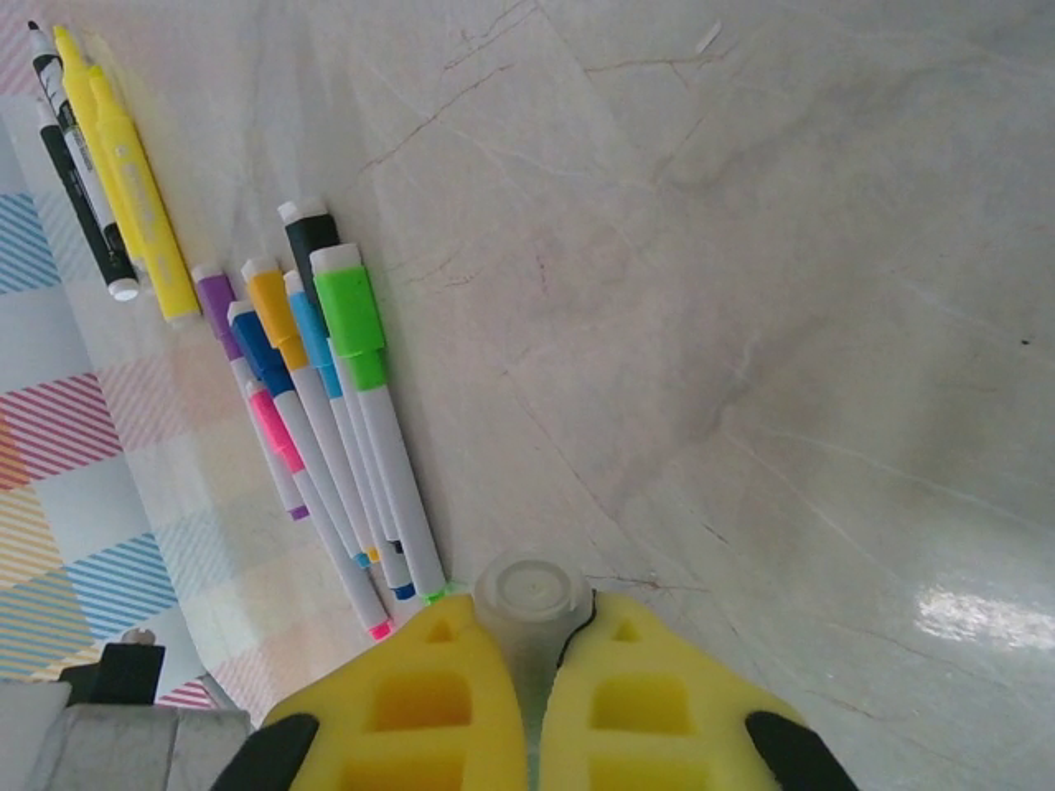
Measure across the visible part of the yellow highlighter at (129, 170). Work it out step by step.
Real size ≈ 12.4 cm
Edges: (92, 66), (183, 316)
Size in the image = √((183 − 92)² + (316 − 66)²) = 266 px
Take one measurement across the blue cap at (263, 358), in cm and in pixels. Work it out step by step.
Real size ≈ 3.5 cm
Edges: (238, 313), (282, 392)
Size in the image = √((282 − 238)² + (392 − 313)²) = 90 px
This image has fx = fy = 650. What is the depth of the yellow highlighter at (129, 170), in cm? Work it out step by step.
Depth = focal length × real size ÷ size in the image = 650 × 12.4 ÷ 266 = 30.3 cm
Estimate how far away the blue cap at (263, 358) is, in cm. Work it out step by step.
Depth = focal length × real size ÷ size in the image = 650 × 3.5 ÷ 90 = 25.3 cm
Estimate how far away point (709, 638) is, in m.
0.132
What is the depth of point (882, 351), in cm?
9.1
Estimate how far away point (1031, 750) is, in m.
0.093
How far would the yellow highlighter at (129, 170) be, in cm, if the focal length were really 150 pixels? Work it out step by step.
Depth = focal length × real size ÷ size in the image = 150 × 12.4 ÷ 266 = 7.0 cm
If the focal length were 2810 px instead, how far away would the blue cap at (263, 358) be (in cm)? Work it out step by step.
Depth = focal length × real size ÷ size in the image = 2810 × 3.5 ÷ 90 = 109.3 cm
